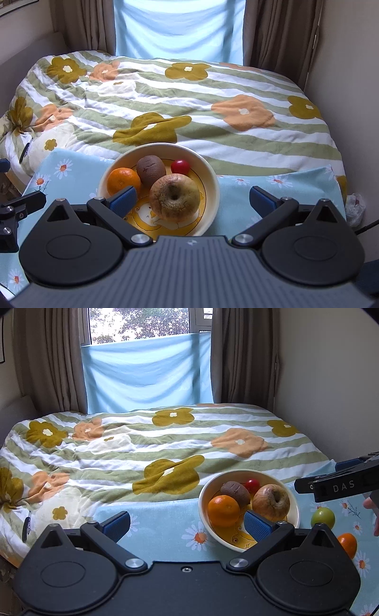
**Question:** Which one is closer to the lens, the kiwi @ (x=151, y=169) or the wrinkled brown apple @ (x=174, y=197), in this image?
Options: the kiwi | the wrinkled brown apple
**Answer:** the wrinkled brown apple

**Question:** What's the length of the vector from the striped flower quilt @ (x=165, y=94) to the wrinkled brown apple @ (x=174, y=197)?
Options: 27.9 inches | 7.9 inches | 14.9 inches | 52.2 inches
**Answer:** 27.9 inches

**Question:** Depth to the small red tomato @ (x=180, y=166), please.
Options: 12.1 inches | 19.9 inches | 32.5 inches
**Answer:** 12.1 inches

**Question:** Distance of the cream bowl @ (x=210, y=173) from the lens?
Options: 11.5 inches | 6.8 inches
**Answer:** 11.5 inches

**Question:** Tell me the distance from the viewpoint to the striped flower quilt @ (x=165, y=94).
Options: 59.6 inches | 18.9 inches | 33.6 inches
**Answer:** 33.6 inches

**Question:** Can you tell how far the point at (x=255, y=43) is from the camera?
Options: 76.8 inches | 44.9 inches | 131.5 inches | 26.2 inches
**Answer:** 44.9 inches

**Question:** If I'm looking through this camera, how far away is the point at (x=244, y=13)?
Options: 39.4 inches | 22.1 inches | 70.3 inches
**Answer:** 39.4 inches

